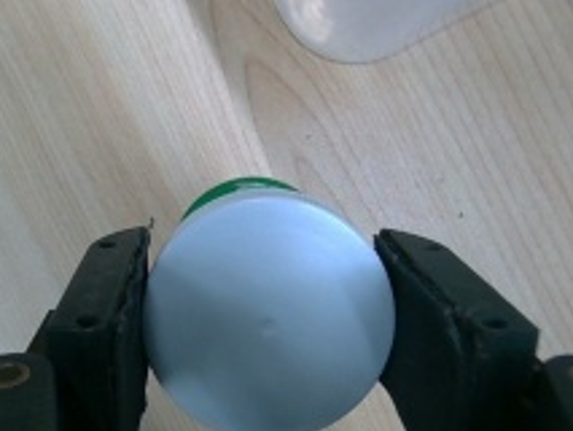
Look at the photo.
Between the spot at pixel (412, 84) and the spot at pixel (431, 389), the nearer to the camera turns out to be the spot at pixel (431, 389).
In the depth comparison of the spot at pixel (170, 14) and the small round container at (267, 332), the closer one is the small round container at (267, 332).
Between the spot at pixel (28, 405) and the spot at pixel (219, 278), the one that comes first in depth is the spot at pixel (28, 405).
